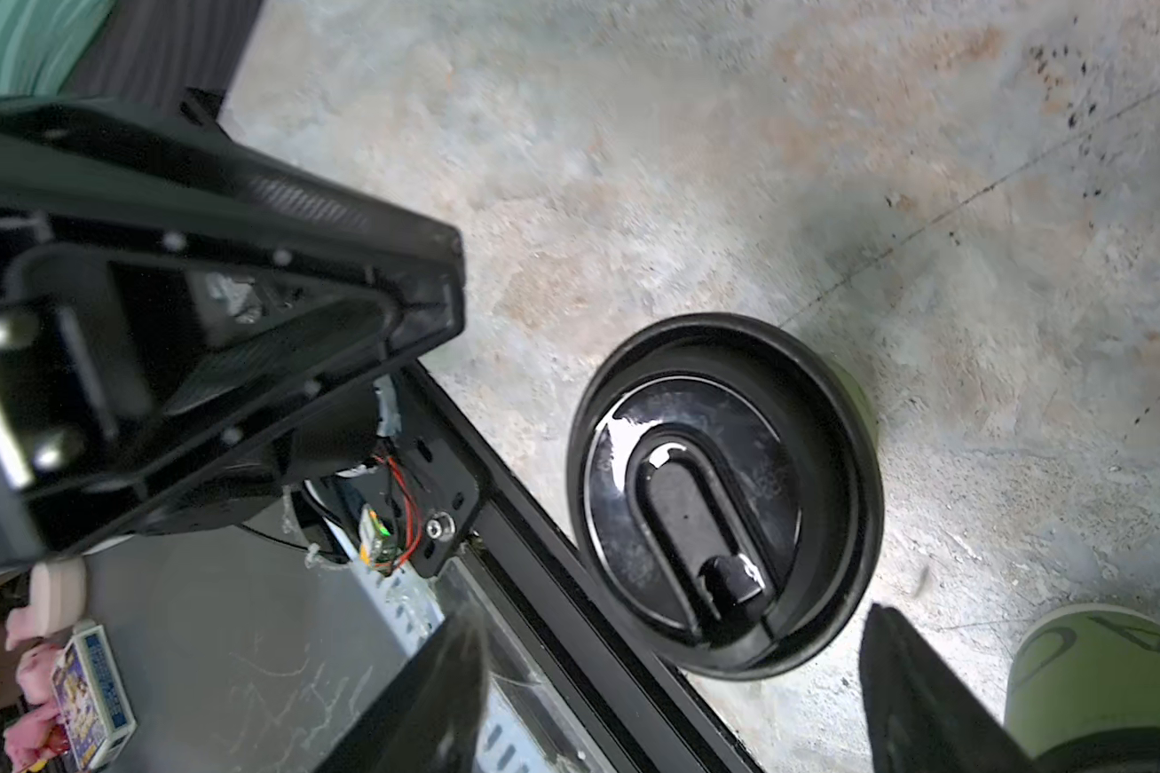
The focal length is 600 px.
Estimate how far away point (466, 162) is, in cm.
34.7
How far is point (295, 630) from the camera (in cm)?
39.6
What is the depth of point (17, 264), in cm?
9.0
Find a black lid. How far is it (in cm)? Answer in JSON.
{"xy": [725, 480], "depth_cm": 14.3}
